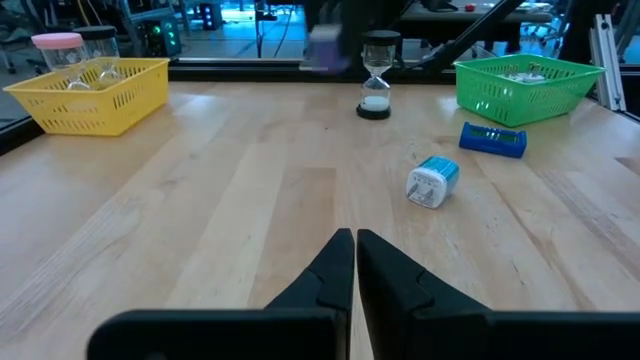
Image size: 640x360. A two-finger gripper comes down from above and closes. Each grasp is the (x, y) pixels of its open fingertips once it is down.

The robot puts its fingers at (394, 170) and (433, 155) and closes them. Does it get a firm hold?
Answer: No

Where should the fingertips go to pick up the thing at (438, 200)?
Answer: [[398, 176], [473, 203]]

